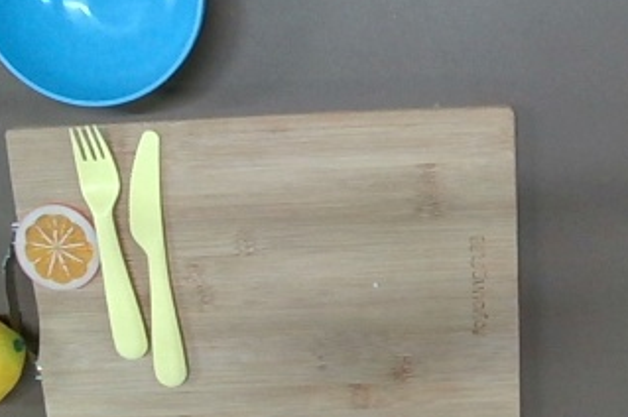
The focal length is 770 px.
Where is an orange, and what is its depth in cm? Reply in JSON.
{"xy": [56, 238], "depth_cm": 49.8}
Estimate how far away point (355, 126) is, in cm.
49.0
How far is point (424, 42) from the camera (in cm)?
49.3
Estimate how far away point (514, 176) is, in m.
0.495
